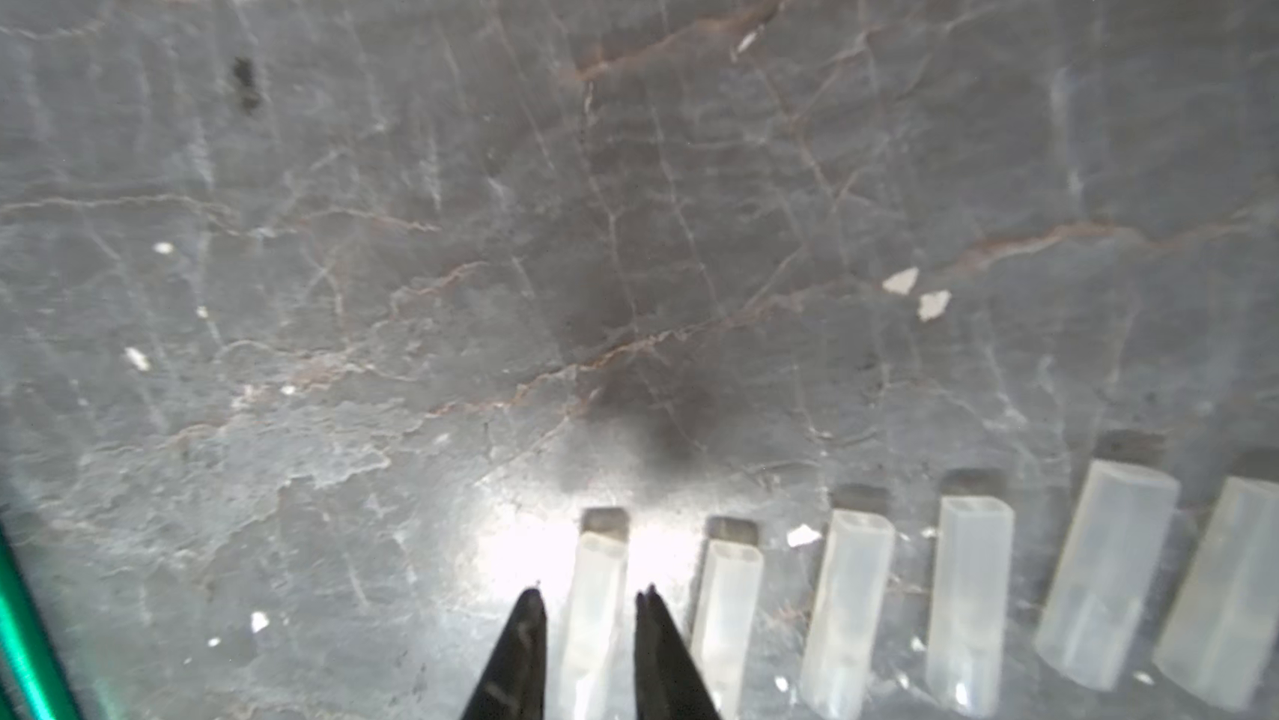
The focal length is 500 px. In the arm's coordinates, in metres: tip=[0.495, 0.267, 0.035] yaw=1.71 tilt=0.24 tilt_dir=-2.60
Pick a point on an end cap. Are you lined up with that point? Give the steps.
End cap: pixel (597, 625)
Going straight down, the gripper lands at: (607, 545)
Gap right in the picture: about -0.002 m
Gap up in the picture: about -0.021 m
Picture right, in the arm's axes = (cos(yaw), sin(yaw)) = (cos(1.71), sin(1.71)) = (-0.139, 0.990)
Picture up, in the arm's axes = (-sin(yaw), cos(yaw)) = (-0.990, -0.139)
Move = gap right * picture right + gap up * picture up = -0.002 * (-0.139, 0.990) + (-0.021) * (-0.990, -0.139) = (0.021, 0.001) m
New position = tip + move = (0.495, 0.267) + (0.021, 0.001) = (0.516, 0.268) m
Length of the move = sqrt(0.021^2 + 0.001^2) = 0.021 m
Lined up (within 0.02 m)? 0.021 >= 0.02, so no
